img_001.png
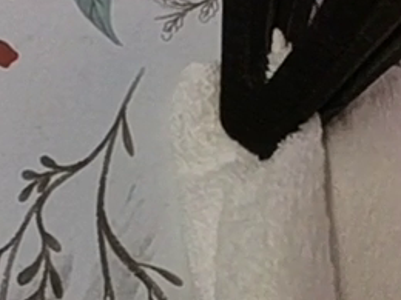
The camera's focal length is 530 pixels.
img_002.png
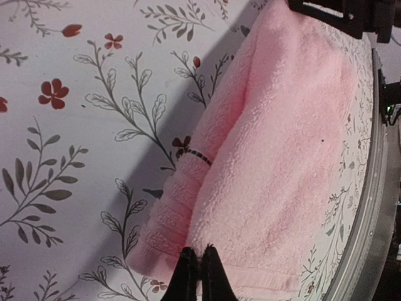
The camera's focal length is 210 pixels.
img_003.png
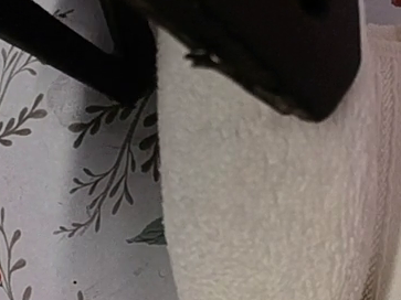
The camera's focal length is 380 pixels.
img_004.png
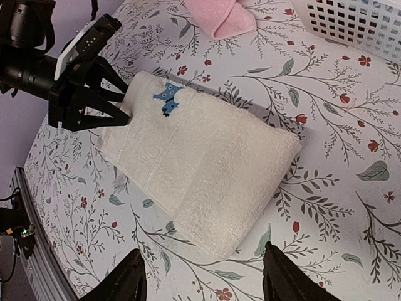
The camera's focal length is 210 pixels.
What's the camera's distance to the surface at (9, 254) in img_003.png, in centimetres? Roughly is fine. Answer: Around 12 cm.
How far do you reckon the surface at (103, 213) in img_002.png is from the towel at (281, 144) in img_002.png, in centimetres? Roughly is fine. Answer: About 12 cm.
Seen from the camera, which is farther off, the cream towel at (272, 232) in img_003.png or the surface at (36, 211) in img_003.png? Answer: The surface at (36, 211) in img_003.png is the more distant one.
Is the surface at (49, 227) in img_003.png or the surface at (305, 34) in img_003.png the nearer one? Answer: The surface at (305, 34) in img_003.png is closer.
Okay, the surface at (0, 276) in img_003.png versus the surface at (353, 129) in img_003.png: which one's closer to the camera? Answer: That's the surface at (353, 129) in img_003.png.
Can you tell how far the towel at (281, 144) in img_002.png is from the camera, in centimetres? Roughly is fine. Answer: 15 cm, roughly.
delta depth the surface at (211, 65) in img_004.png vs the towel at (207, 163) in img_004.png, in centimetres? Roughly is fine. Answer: Roughly 6 cm farther from the camera.
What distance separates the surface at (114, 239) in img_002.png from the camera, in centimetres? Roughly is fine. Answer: 10 cm from the camera.
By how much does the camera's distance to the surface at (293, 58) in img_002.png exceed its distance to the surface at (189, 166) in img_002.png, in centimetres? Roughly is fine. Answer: It's 4 cm deeper.
